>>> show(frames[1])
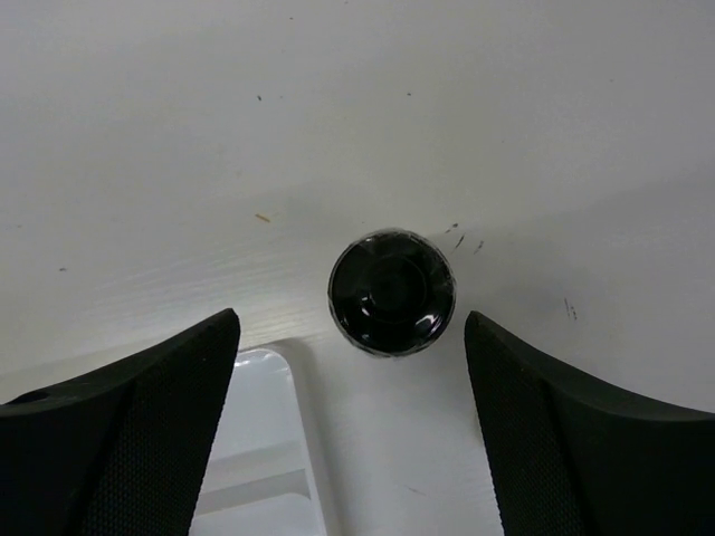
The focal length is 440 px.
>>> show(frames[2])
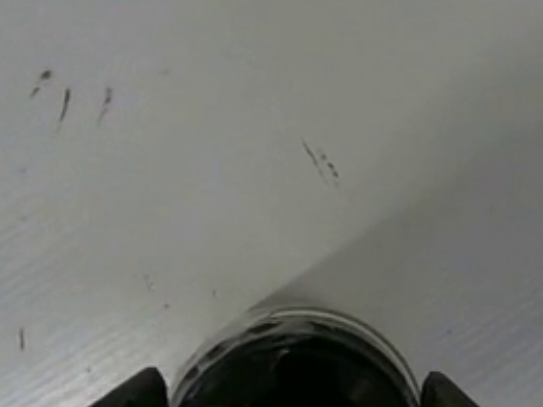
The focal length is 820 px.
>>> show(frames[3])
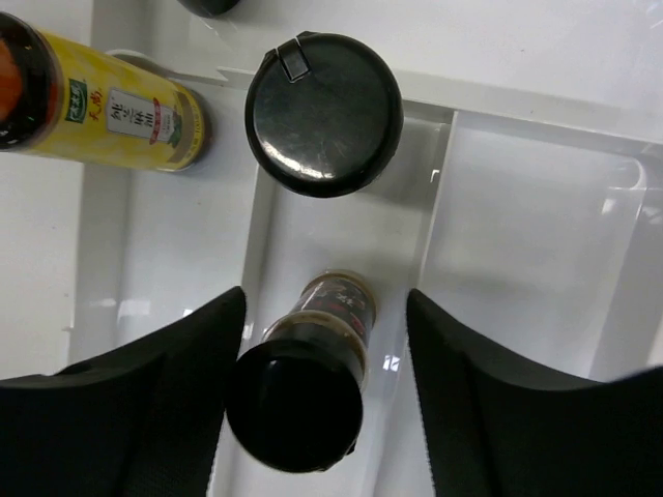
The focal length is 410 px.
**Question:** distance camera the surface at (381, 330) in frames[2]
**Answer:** 277 millimetres

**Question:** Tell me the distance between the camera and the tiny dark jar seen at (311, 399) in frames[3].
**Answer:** 106 millimetres

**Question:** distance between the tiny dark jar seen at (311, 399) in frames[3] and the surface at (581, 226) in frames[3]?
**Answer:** 165 millimetres

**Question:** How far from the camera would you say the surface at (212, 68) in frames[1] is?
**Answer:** 325 millimetres

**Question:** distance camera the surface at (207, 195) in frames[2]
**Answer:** 282 millimetres

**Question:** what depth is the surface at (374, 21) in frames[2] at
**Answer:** 287 millimetres

